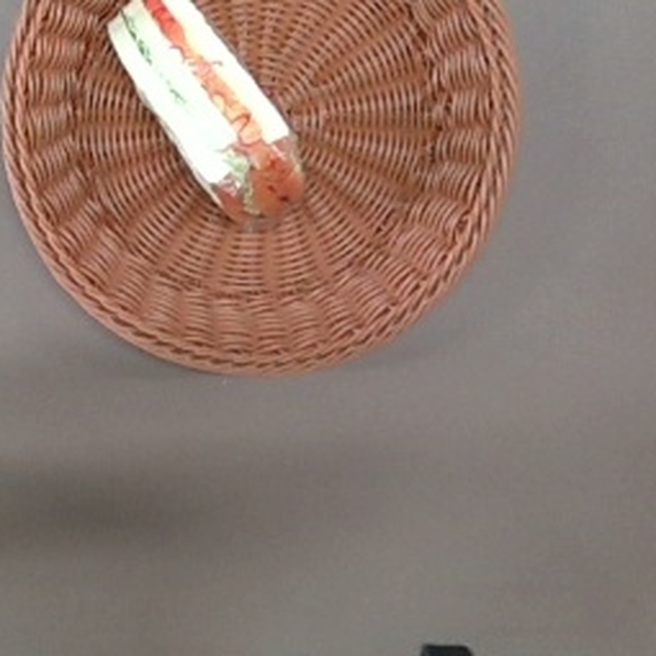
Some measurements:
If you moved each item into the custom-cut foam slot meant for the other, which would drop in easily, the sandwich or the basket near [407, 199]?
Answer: The sandwich
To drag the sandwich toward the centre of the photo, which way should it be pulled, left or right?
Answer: Right
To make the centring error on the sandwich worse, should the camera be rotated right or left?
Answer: Right
